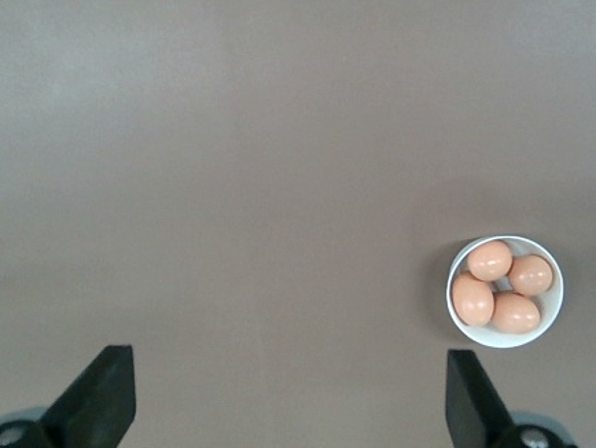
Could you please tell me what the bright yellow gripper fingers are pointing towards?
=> The gripper fingers are actually black, not bright yellow, and they point towards the plain surface.
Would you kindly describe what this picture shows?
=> A white bowl holding four brown eggs sits on a plain greyish-brown surface, with two black gripper fingers visible at the bottom edge.
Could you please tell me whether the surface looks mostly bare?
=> Yes, most of the surface is empty.
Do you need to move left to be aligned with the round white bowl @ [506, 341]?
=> no
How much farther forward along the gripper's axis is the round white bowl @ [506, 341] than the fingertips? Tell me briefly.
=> Roughly 14.3 inches ahead of the tips.
